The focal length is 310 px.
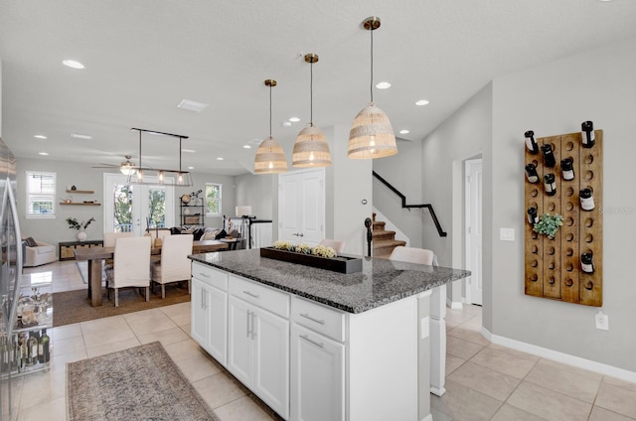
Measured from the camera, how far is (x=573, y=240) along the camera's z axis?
8.79ft

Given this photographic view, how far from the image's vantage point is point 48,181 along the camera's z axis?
824 centimetres

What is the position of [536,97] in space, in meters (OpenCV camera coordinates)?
(2.02, -1.04, 2.91)

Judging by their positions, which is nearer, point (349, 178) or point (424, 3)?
point (424, 3)

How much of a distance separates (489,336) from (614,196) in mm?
1699

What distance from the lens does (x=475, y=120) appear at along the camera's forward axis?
3.59 metres

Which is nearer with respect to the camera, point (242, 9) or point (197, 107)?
point (242, 9)

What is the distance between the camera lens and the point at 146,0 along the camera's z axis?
6.45ft

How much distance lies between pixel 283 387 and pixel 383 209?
478 cm

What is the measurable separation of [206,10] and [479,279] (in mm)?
4454

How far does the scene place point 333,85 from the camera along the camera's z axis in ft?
10.8

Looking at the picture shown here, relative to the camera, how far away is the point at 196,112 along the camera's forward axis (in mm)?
4238

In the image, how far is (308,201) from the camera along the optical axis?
5.30 m

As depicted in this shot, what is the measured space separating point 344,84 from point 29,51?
2717mm

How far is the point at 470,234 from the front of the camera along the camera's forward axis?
172 inches

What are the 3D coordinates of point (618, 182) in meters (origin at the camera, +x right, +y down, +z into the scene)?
(2.40, -0.23, 2.51)

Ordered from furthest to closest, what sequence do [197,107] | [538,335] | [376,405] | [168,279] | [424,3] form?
1. [168,279]
2. [197,107]
3. [538,335]
4. [424,3]
5. [376,405]

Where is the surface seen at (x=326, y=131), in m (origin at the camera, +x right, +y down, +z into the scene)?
(0.13, -1.24, 4.95)

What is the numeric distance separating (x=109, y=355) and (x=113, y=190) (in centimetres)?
778

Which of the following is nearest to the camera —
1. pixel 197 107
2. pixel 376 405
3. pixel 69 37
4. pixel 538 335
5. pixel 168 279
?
pixel 376 405

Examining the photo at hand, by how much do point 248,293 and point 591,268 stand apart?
8.94 ft

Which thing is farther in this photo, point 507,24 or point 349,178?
point 349,178

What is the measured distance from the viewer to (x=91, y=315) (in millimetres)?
4000
